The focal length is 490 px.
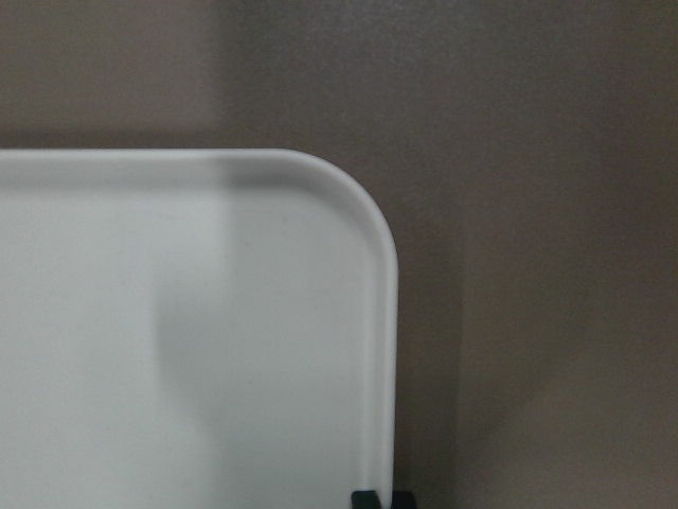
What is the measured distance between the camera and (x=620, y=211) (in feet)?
0.469

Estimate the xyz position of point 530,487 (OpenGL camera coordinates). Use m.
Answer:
(0.060, -0.074, -0.154)

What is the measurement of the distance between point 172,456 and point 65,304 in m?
0.059

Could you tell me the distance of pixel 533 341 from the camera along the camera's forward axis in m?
0.149

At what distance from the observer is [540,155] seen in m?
0.142

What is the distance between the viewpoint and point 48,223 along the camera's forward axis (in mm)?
150

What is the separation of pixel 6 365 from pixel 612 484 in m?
0.195

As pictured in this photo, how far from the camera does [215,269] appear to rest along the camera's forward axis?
0.151m

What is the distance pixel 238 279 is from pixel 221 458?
5.8 cm

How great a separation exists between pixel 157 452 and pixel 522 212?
137 mm

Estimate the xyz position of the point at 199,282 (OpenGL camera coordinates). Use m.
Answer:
(-0.043, -0.009, -0.151)

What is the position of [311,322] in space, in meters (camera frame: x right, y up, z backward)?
(-0.009, -0.022, -0.153)

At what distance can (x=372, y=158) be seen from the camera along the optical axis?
145mm

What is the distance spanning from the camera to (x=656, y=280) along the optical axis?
0.474 feet

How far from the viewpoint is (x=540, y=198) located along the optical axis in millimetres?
144

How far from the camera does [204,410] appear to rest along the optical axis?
0.156 m

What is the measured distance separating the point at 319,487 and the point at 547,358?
82 mm

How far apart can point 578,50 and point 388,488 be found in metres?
0.142
